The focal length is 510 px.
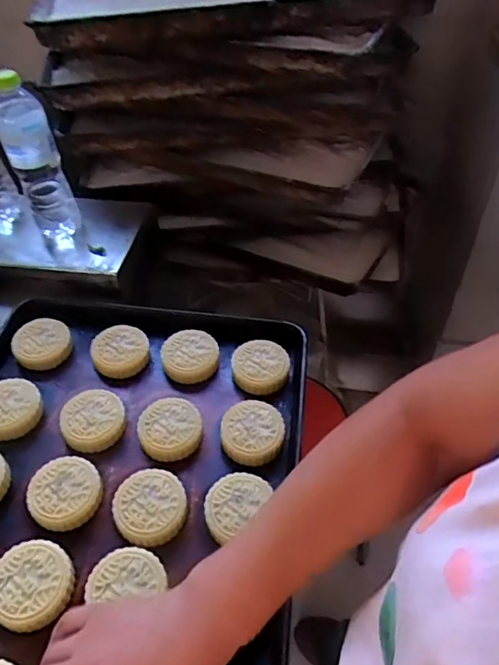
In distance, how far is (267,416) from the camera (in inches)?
22.90

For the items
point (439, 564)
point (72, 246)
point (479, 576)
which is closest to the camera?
point (479, 576)

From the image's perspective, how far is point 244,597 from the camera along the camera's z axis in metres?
0.35

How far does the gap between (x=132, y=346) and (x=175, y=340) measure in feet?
0.18

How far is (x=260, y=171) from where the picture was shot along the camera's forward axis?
80.1 centimetres

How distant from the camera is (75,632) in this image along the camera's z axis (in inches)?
14.71

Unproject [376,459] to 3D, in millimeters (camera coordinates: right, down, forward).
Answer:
(86, 86, 354)

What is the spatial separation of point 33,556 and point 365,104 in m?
0.75

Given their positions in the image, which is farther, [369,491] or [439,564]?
[369,491]

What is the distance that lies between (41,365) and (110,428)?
0.14 metres

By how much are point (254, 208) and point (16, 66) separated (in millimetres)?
771

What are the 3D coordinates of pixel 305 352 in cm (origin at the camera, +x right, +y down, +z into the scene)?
(7.0, 2.5, 64.5)

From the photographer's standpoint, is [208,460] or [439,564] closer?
[439,564]

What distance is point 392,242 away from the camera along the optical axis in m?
0.98

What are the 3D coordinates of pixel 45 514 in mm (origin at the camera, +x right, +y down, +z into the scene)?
(-202, 180, 513)

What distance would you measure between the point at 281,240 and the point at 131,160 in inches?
12.50

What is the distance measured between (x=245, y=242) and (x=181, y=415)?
475mm

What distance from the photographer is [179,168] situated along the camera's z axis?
35.25 inches

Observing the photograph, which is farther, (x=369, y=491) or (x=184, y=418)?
(x=184, y=418)

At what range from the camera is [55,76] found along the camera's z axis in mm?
800

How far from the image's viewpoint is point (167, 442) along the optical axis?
56.5 cm

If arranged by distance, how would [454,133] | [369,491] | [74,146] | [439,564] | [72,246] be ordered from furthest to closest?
[454,133] → [74,146] → [72,246] → [369,491] → [439,564]

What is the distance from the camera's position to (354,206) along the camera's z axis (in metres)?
0.93
